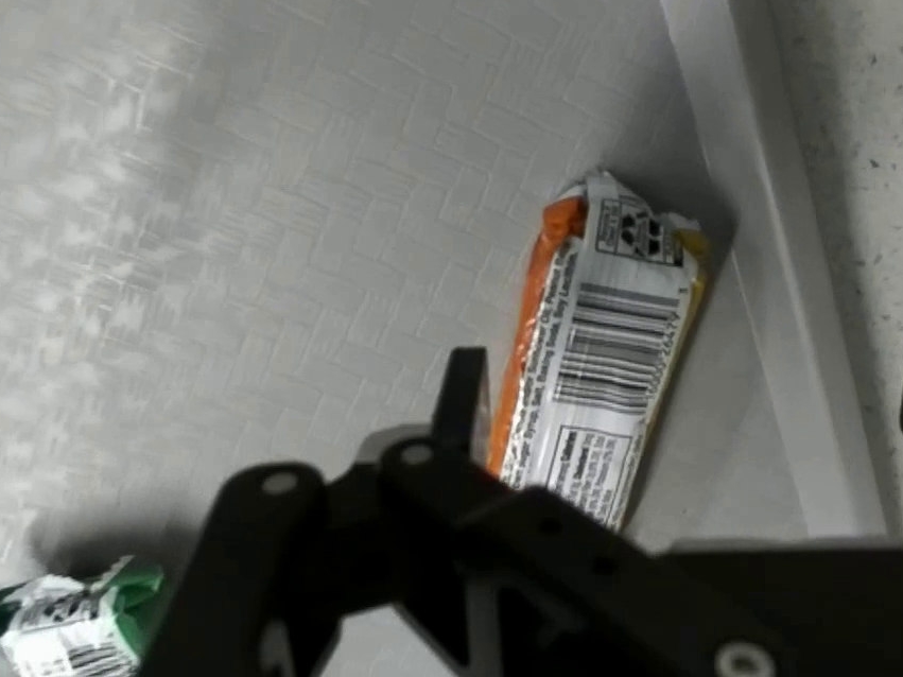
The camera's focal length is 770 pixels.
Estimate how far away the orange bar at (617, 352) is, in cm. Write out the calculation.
True size ≈ 4.1 cm
Edge pixels: (518, 318), (674, 373)
Apparent size = √((674 - 518)² + (373 - 318)²) = 165 px
Depth = focal length × true size / apparent size = 770 × 4.1 / 165 = 19.1 cm
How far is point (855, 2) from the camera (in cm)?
19.2
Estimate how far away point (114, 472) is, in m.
0.22
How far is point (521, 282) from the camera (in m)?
0.21
